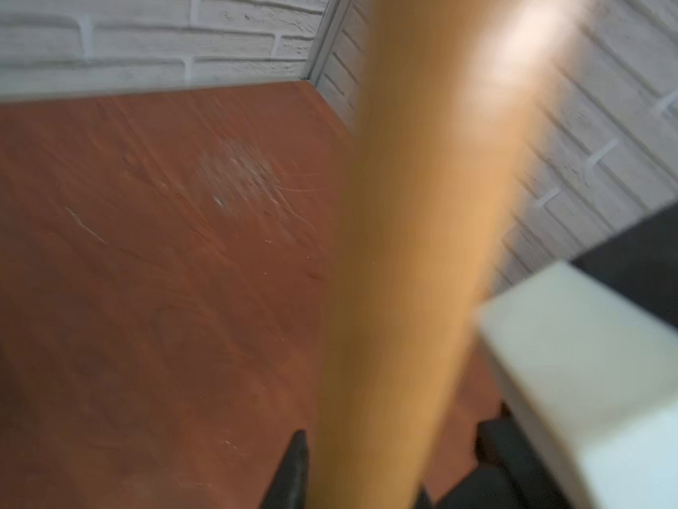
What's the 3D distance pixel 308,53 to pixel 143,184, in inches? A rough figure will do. Straight line: 17 inches.
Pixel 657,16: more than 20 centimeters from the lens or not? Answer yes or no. Yes.
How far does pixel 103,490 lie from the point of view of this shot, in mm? Pixel 103,490 sits about 254 millimeters away.
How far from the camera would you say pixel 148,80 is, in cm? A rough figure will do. It's 50 centimeters away.
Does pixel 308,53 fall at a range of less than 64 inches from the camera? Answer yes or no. Yes.
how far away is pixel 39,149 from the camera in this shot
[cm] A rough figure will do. About 37 centimeters.
